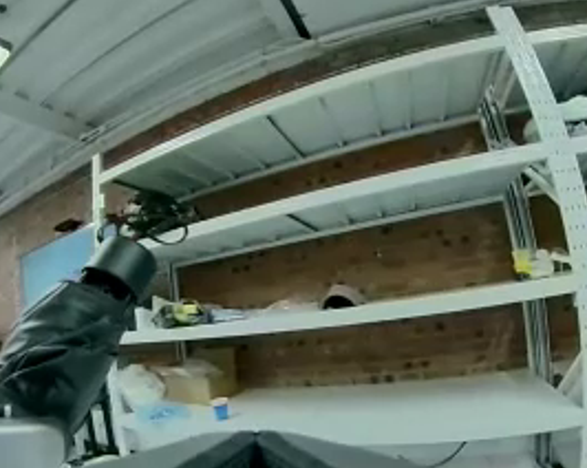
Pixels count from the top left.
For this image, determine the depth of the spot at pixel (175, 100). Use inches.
85.5in or so.

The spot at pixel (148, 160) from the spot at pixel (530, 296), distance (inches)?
It comes to 63.7in.

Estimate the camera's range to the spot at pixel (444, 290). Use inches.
61.6in.

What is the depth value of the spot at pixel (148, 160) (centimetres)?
Somewhere near 149.3cm.

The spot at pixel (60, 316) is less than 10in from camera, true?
yes

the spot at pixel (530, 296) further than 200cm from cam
no

